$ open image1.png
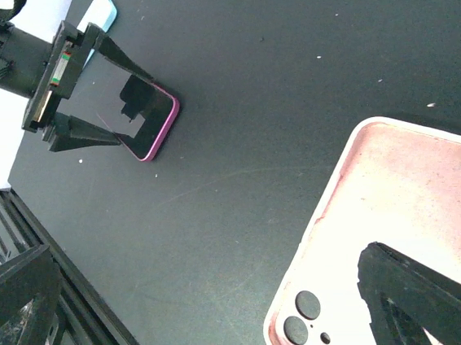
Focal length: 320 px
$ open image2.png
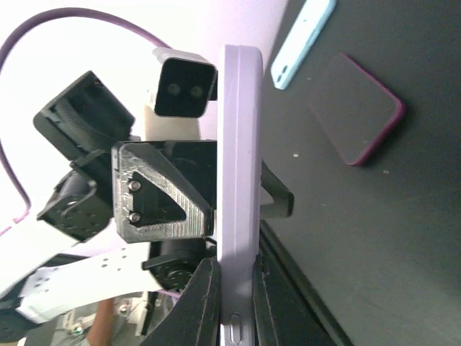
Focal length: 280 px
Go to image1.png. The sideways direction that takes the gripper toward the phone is left.
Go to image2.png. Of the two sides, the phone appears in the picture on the right.
